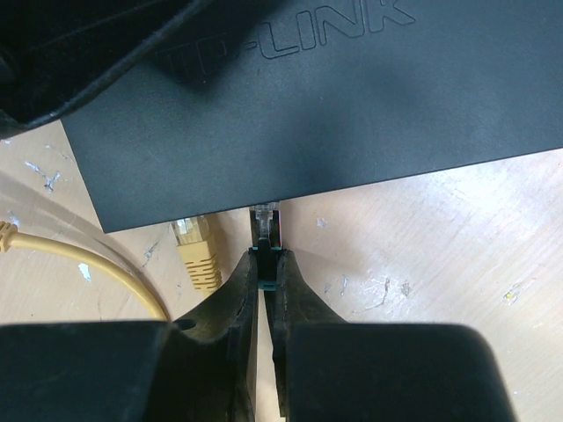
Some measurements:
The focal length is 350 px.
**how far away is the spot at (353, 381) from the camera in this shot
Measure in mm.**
Approximately 30 millimeters

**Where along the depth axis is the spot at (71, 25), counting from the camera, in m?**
Approximately 0.066 meters

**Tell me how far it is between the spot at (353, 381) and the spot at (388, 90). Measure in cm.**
Approximately 9.0 centimeters

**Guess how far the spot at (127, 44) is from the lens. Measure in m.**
Approximately 0.073 meters

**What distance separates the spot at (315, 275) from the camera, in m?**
Approximately 0.150 meters

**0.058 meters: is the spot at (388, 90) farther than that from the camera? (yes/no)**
Yes

